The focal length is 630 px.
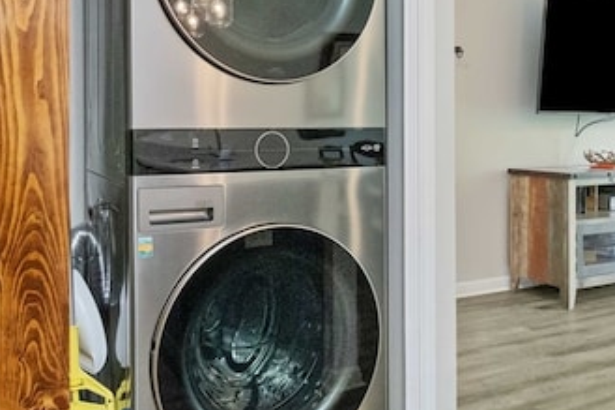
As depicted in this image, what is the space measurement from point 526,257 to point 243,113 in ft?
11.0

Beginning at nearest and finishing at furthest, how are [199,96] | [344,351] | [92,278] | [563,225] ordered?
[199,96] → [344,351] → [92,278] → [563,225]

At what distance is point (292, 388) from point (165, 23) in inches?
37.1

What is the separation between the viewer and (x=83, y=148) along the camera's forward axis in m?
2.20

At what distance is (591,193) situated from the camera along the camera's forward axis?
167 inches

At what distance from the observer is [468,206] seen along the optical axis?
431cm

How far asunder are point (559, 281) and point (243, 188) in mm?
3197

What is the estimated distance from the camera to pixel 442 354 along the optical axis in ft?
5.84

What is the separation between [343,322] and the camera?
5.40 feet

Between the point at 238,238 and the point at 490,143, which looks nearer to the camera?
the point at 238,238

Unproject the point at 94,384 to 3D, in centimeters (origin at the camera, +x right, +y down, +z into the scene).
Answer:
(-57, 47, 167)

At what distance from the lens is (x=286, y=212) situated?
4.98 feet

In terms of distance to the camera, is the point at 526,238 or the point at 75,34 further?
the point at 526,238

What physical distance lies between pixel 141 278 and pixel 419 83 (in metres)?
0.87

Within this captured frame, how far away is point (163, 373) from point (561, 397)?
1919 millimetres

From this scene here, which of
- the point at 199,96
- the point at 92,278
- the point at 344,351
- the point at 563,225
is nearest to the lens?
the point at 199,96

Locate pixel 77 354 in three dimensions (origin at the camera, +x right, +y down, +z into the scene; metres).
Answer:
(-0.66, 0.42, 1.77)

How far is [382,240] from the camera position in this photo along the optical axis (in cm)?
168

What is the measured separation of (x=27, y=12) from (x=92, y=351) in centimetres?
104

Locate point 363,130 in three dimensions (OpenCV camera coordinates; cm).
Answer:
(14, -20, 162)

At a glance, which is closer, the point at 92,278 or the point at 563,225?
the point at 92,278

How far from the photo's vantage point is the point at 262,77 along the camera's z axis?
57.7 inches

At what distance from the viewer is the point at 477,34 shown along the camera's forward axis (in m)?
4.24
